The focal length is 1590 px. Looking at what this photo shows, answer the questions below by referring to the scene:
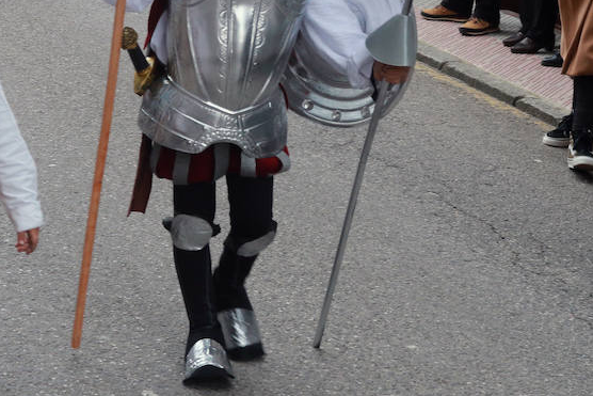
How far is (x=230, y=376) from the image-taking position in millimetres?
4669

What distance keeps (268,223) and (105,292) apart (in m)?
0.83

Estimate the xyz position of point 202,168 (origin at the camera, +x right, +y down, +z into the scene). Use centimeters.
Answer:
(-27, -8, 452)

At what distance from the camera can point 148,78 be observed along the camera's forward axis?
4.51m

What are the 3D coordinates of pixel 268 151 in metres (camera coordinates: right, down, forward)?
(-0.08, -0.13, 4.53)

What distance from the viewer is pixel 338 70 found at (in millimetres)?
4670

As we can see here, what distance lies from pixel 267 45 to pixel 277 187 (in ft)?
7.45

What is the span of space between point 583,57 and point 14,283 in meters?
3.01

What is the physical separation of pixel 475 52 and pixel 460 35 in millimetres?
578

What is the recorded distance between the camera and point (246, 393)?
182 inches

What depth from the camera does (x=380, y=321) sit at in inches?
208

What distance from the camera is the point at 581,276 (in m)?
5.96

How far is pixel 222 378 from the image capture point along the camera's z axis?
4629 mm

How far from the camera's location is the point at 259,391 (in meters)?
4.66

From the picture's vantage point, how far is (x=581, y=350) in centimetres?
523

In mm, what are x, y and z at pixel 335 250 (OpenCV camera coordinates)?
(144, 193, 5948)

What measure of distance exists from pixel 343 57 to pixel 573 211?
2443 millimetres
